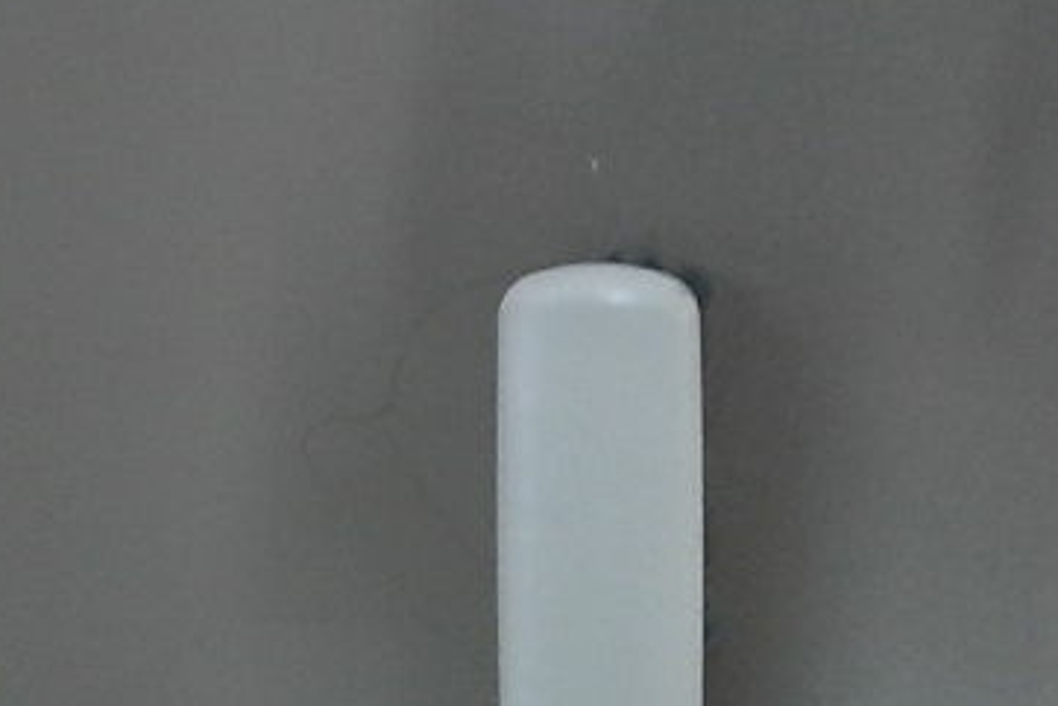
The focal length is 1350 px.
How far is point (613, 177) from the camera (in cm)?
29.4
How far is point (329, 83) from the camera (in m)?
0.300
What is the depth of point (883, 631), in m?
0.296
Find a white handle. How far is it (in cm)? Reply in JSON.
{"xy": [599, 341], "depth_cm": 24.4}
